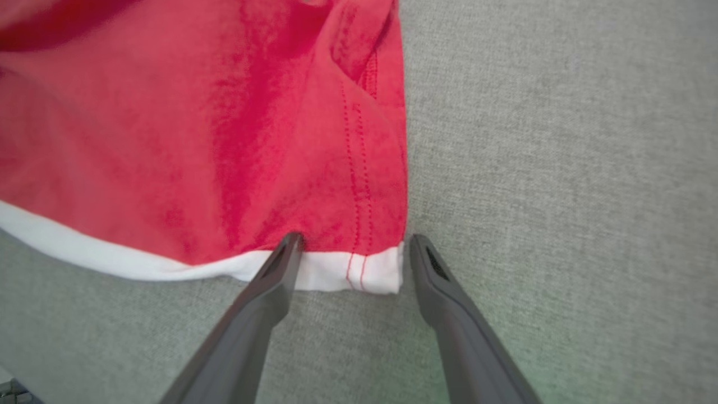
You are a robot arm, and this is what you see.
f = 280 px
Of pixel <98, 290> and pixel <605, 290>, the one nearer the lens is pixel <605, 290>.
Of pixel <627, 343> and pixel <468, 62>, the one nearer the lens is pixel <627, 343>.
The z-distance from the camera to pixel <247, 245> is 101mm.
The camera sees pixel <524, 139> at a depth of 98mm.
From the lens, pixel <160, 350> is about 105mm away.
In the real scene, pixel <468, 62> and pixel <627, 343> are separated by 110mm, point to point.
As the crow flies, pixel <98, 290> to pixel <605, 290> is 190mm.
